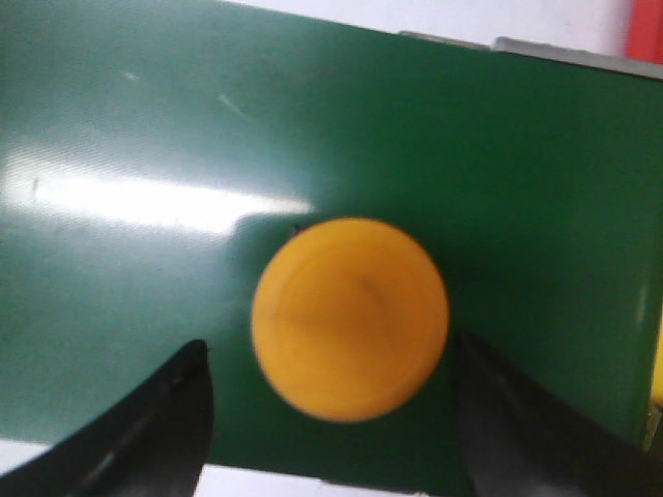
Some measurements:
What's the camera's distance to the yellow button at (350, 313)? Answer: 4.6 in
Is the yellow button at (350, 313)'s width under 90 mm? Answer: yes
